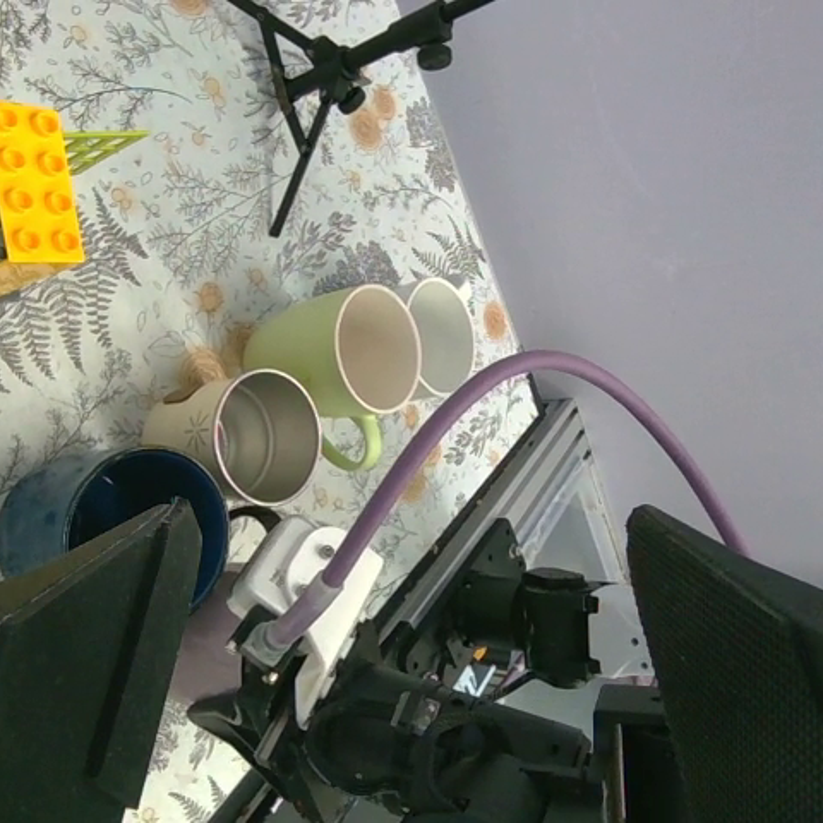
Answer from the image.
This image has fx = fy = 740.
To get to the tan mug @ (246, 427), must the navy mug @ (59, 487) move right or left in the picture? -> right
Quick one: the tan mug @ (246, 427) narrower than 4 cm? -> no
